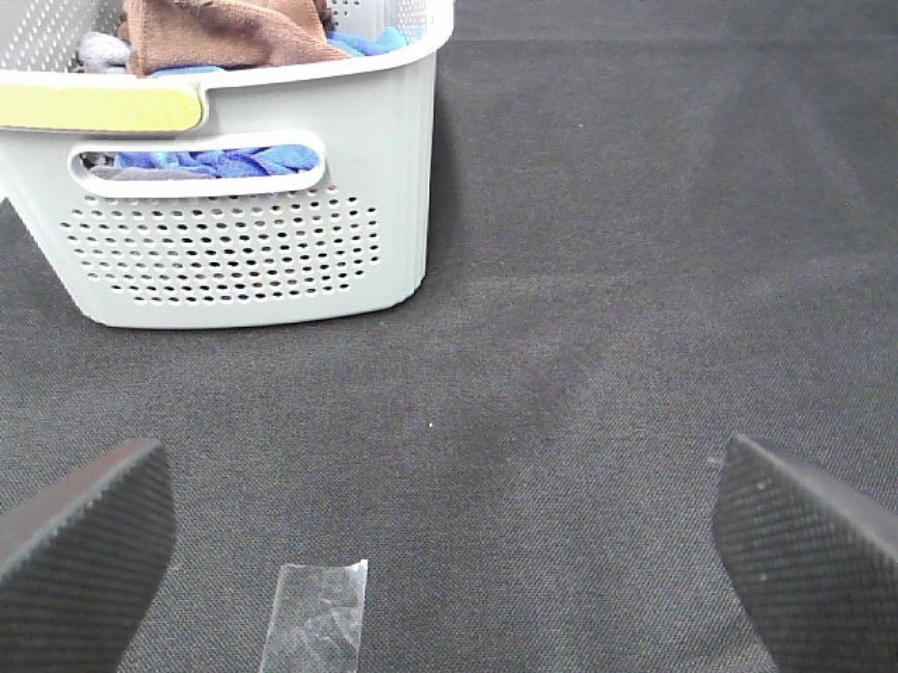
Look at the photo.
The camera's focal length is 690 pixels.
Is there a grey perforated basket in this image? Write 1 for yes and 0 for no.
1
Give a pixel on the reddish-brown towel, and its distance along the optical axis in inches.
column 226, row 31, 17.9 inches
